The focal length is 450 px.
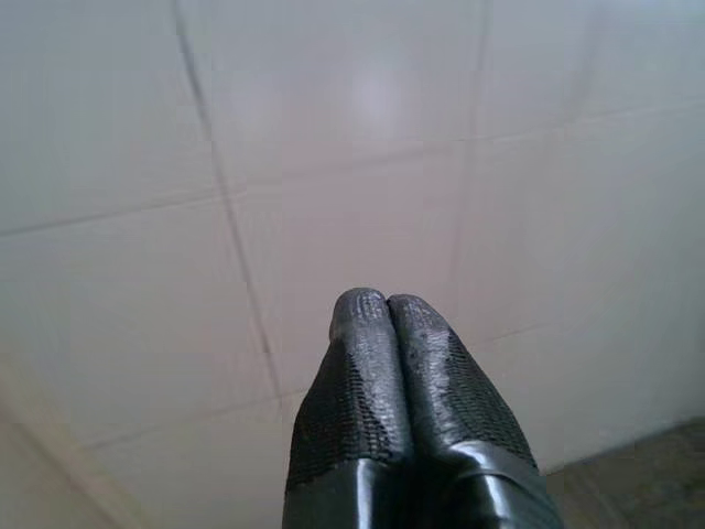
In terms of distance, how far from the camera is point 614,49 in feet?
1.116

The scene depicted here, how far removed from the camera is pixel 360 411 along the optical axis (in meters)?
0.060

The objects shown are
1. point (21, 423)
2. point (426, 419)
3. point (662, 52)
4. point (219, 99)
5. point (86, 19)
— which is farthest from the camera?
point (21, 423)

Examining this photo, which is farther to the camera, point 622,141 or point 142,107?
point 622,141

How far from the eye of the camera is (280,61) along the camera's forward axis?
28.6cm

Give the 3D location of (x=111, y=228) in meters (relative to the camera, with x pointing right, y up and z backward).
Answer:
(-0.181, 0.026, -0.331)

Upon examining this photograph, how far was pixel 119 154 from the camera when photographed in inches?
11.74

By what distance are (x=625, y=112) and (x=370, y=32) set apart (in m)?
0.241

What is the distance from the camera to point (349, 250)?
0.405m

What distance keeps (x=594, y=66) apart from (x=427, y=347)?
366mm

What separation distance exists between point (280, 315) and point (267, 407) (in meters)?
0.151

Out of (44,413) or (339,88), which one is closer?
(339,88)

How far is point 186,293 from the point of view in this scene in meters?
0.389

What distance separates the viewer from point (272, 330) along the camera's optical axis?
44.5 centimetres

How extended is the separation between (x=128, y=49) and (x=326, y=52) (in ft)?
0.387

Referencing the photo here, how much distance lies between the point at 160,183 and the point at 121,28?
0.101 metres

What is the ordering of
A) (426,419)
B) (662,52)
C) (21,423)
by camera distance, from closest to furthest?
(426,419) → (662,52) → (21,423)

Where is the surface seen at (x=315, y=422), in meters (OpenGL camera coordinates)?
(-0.006, -0.022, -0.062)

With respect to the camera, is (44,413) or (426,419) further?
(44,413)

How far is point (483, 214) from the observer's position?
0.418 m

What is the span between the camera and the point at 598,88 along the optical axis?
1.180ft

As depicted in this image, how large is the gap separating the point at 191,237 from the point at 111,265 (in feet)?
0.215

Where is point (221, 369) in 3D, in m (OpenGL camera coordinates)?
(-0.139, -0.110, -0.463)
